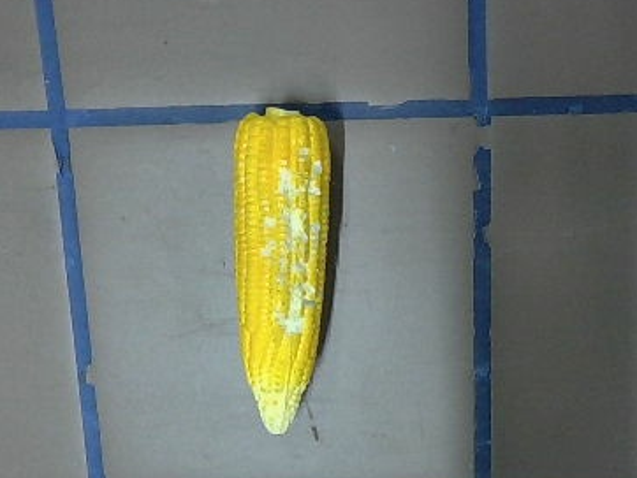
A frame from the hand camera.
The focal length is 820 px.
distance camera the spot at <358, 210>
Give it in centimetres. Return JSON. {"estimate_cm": 47.6}
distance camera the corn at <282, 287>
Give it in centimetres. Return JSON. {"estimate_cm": 44.2}
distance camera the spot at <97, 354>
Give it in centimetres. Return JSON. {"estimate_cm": 51.3}
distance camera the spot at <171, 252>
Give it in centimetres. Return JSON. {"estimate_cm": 49.5}
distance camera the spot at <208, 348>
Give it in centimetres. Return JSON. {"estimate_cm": 50.4}
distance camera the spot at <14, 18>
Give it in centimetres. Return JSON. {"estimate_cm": 47.7}
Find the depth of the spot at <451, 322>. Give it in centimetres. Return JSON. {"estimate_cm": 48.2}
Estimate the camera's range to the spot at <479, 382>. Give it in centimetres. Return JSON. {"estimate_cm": 48.7}
